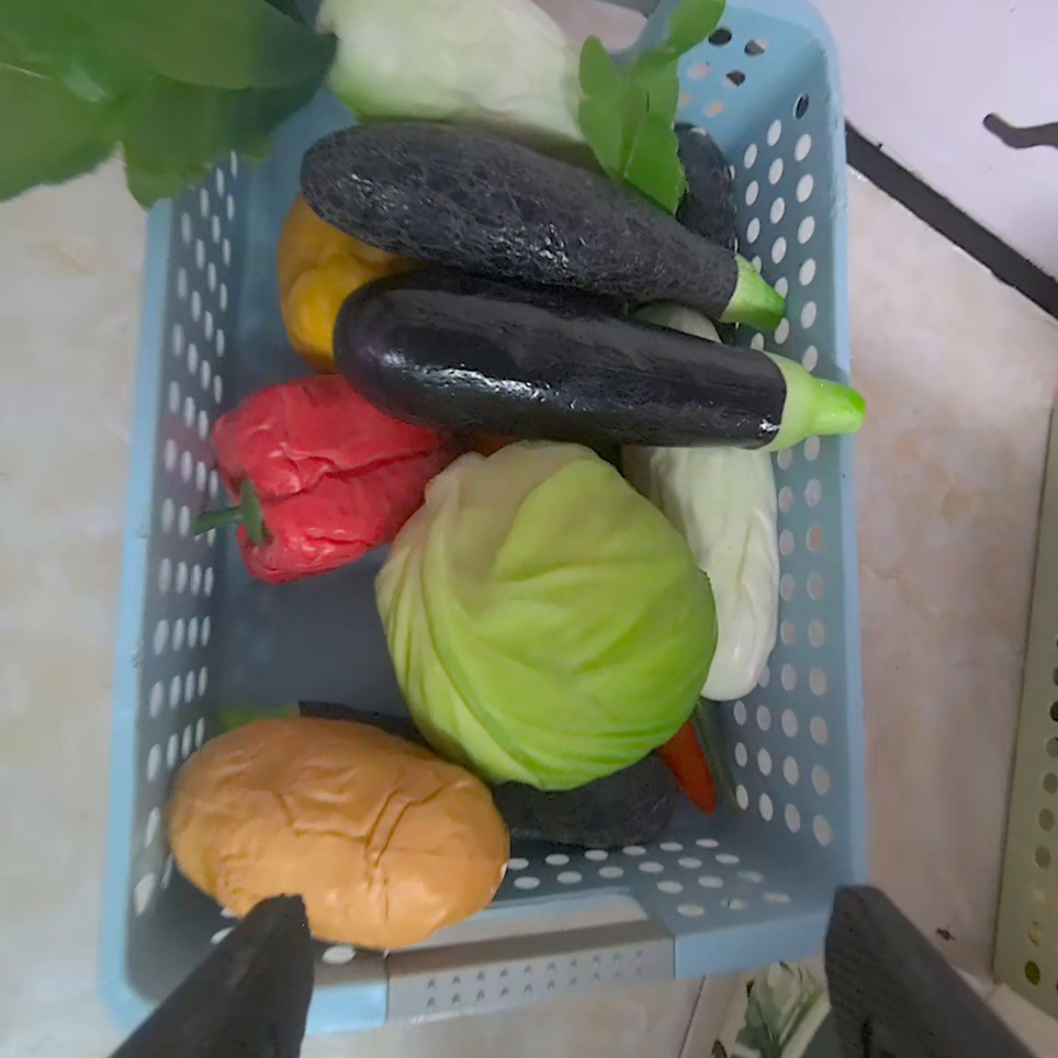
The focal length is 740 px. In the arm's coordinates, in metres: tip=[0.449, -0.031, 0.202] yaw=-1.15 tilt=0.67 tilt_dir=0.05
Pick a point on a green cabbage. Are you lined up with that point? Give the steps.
Green cabbage: pixel (549, 612)
Where the gripper would land if lowered straight down: (449, 795)
Gap right in the picture: about 0.021 m
Gap up in the picture: about 0.043 m
Picture right, in the arm's axes = (cos(yaw), sin(yaw)) = (cos(-1.15), sin(-1.15)) = (0.408, -0.913)
Picture up, in the arm's axes = (-sin(yaw), cos(yaw)) = (0.913, 0.408)
Move = gap right * picture right + gap up * picture up = 0.021 * (0.408, -0.913) + 0.043 * (0.913, 0.408) = (0.048, -0.002) m
Goal = tip + move = (0.449, -0.031) + (0.048, -0.002) = (0.497, -0.033) m
Distance to move = sqrt(0.048^2 + (-0.002)^2) = 0.048 m
Lined up (within 0.02 m)? 0.048 >= 0.02, so no
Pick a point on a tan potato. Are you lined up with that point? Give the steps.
Tan potato: pixel (335, 826)
Where the gripper would land if lowered straight down: (449, 795)
Gap right in the picture: about -0.028 m
Gap up in the picture: about -0.005 m
Picture right, in the arm's axes = (cos(yaw), sin(yaw)) = (cos(-1.15), sin(-1.15)) = (0.408, -0.913)
Picture up, in the arm's axes = (-sin(yaw), cos(yaw)) = (0.913, 0.408)
Move = gap right * picture right + gap up * picture up = -0.028 * (0.408, -0.913) + (-0.005) * (0.913, 0.408) = (-0.016, 0.024) m
Goal = tip + move = (0.449, -0.031) + (-0.016, 0.024) = (0.433, -0.007) m
Distance to move = sqrt((-0.016)^2 + 0.024^2) = 0.029 m
Lined up (within 0.02 m)? 0.029 >= 0.02, so no
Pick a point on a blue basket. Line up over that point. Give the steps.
Blue basket: pixel (785, 881)
Where the gripper would land if lowered straight down: (449, 795)
Gap right in the picture: about 0.116 m
Gap up in the picture: about -0.038 m
Picture right, in the arm's axes = (cos(yaw), sin(yaw)) = (cos(-1.15), sin(-1.15)) = (0.408, -0.913)
Picture up, in the arm's axes = (-sin(yaw), cos(yaw)) = (0.913, 0.408)
Move = gap right * picture right + gap up * picture up = 0.116 * (0.408, -0.913) + (-0.038) * (0.913, 0.408) = (0.013, -0.121) m
Goal = tip + move = (0.449, -0.031) + (0.013, -0.121) = (0.462, -0.152) m
Distance to move = sqrt(0.013^2 + (-0.121)^2) = 0.122 m
Lined up before the move (within 0.02 m)? 0.122 >= 0.02, so no
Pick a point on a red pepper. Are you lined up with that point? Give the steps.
Red pepper: pixel (318, 475)
Where the gripper would land if lowered straight down: (449, 795)
Gap right in the picture: about -0.036 m
Gap up in the picture: about 0.082 m
Picture right, in the arm's axes = (cos(yaw), sin(yaw)) = (cos(-1.15), sin(-1.15)) = (0.408, -0.913)
Picture up, in the arm's axes = (-sin(yaw), cos(yaw)) = (0.913, 0.408)
Move = gap right * picture right + gap up * picture up = -0.036 * (0.408, -0.913) + 0.082 * (0.913, 0.408) = (0.060, 0.066) m
Goal = tip + move = (0.449, -0.031) + (0.060, 0.066) = (0.509, 0.035) m
Distance to move = sqrt(0.060^2 + 0.066^2) = 0.089 m
Lined up (within 0.02 m)? 0.089 >= 0.02, so no
